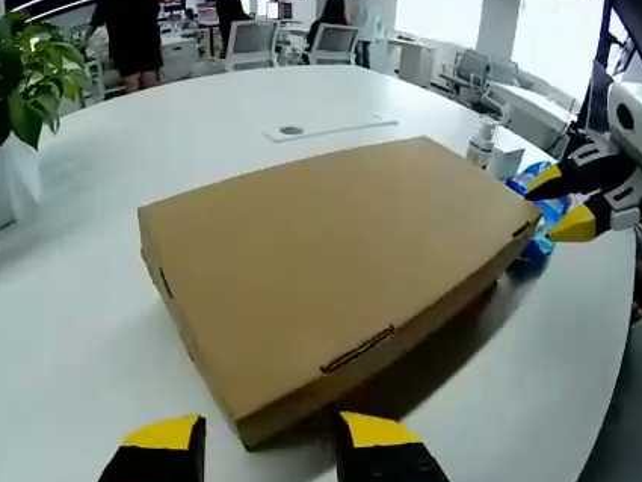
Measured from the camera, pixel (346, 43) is 266 cm away.
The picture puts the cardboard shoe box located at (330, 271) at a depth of 16 cm.
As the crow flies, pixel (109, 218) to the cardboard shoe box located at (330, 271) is 30 cm.
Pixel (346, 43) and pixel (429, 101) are 235 cm apart.
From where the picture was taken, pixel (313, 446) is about 17 cm away.
